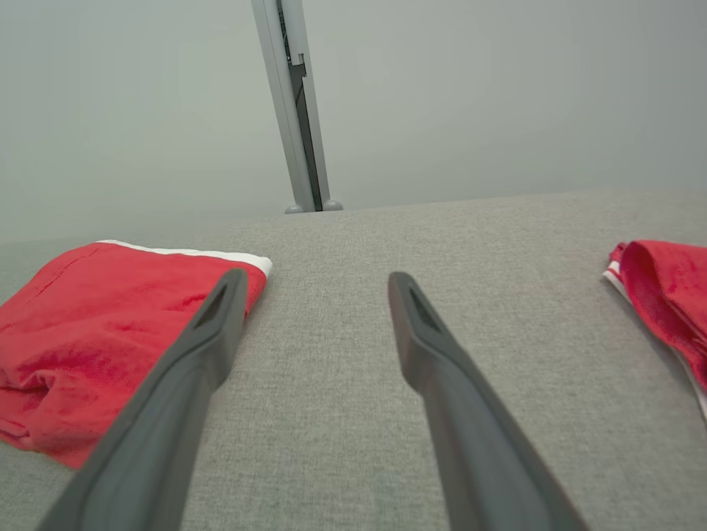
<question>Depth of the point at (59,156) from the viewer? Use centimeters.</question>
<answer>64.8 cm</answer>
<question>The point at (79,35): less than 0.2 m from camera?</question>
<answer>No</answer>
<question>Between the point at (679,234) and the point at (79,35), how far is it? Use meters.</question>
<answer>0.817 m</answer>
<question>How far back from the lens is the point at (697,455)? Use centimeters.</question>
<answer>15.5 cm</answer>
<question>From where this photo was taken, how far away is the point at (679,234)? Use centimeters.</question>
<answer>29.3 cm</answer>
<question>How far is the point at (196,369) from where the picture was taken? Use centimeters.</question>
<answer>7.0 cm</answer>
